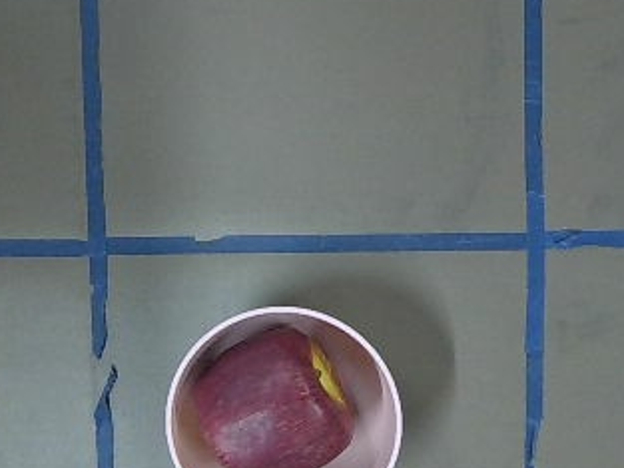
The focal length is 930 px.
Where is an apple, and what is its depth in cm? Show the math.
Location: (274, 409)
Edge pixels: (208, 441), (335, 378)
Size in pixels = sqrt((335 - 208)^2 + (441 - 378)^2) = 142 px
Actual size: about 7.5 cm
Depth = focal length * actual size / size in pixels = 930 * 7.5 / 142 = 49.1 cm
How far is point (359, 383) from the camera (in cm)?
51.8
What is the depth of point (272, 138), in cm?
51.0
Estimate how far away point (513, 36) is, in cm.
50.2
